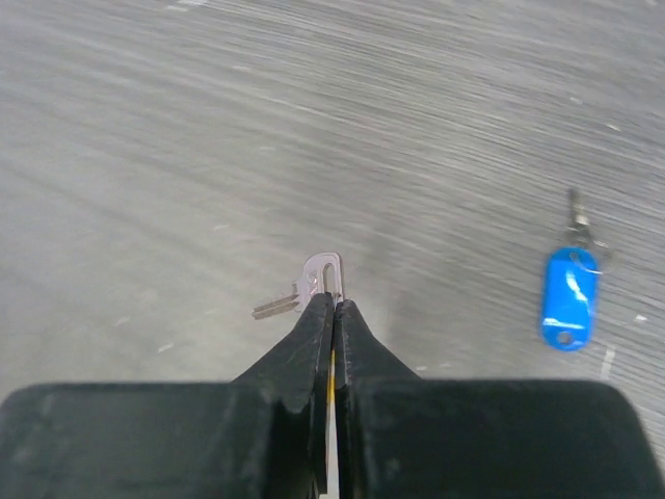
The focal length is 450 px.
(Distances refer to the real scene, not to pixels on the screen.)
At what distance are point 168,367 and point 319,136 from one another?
16.0 centimetres

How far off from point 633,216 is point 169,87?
270 millimetres

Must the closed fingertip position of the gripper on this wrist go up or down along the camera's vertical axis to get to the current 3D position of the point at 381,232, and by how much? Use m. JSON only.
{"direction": "up", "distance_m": 0.029}

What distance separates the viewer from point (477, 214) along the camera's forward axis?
0.742 feet

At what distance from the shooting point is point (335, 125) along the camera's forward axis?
0.252m

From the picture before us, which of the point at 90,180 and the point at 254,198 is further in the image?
the point at 90,180

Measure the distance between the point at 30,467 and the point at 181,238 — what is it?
0.821 ft

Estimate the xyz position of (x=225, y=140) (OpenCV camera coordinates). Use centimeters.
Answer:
(-6.3, -6.5, 27.0)

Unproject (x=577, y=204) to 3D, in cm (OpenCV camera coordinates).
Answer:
(11.9, -2.2, 21.4)

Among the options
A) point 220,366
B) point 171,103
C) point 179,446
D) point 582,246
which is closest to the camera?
point 179,446

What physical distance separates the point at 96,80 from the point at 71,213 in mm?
90

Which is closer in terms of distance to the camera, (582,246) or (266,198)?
(582,246)

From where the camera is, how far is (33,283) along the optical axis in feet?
0.977

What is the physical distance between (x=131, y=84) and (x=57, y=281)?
136mm

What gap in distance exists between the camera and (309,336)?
107mm

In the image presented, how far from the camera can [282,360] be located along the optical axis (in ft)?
0.301

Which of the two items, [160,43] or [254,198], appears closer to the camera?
[254,198]

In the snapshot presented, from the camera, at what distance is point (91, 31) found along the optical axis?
0.307 m

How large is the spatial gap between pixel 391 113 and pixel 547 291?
12.2cm

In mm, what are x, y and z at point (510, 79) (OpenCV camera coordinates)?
(92, -87, 228)

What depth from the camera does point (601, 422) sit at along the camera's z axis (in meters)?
0.032

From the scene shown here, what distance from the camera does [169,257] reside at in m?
0.272

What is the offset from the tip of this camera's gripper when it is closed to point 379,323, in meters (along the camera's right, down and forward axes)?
(0.024, 0.019, 0.084)

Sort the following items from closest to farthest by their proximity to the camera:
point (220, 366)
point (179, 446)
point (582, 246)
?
point (179, 446) → point (582, 246) → point (220, 366)

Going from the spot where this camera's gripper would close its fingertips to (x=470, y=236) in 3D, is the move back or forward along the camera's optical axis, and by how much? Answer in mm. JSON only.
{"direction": "forward", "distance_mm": 77}

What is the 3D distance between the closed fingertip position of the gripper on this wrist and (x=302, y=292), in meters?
0.098

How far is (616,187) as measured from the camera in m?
0.210
